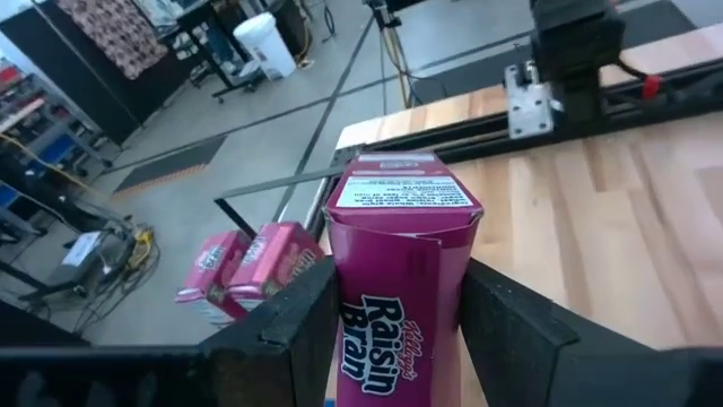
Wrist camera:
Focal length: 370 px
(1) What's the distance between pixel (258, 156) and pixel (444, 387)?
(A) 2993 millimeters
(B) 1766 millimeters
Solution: A
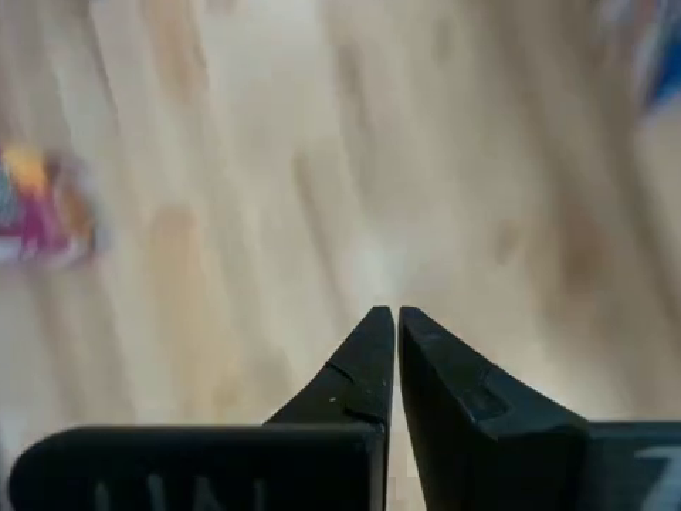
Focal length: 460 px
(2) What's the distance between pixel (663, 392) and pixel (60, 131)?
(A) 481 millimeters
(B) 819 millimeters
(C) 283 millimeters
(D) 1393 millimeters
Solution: A
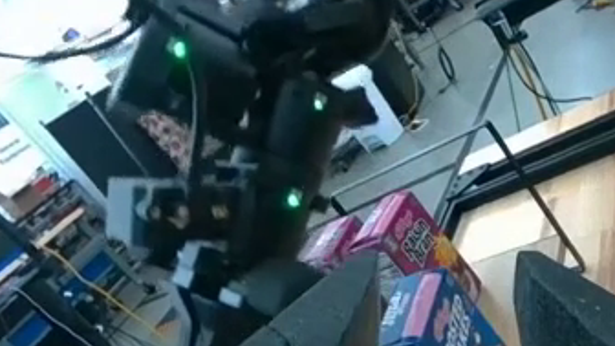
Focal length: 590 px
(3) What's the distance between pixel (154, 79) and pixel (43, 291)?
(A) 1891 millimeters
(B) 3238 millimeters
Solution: B
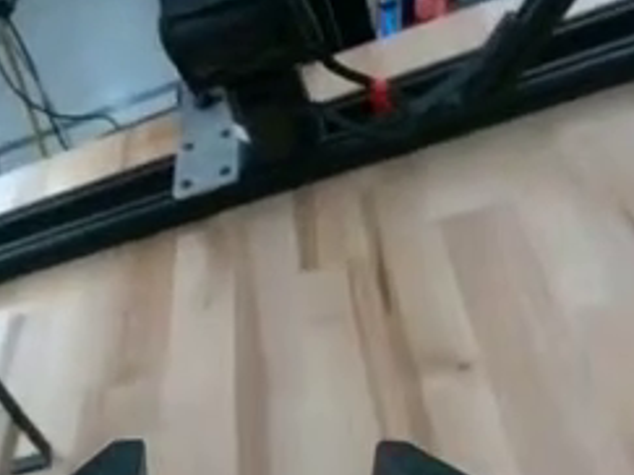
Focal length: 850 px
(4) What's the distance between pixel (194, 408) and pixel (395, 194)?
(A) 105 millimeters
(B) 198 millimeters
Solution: B
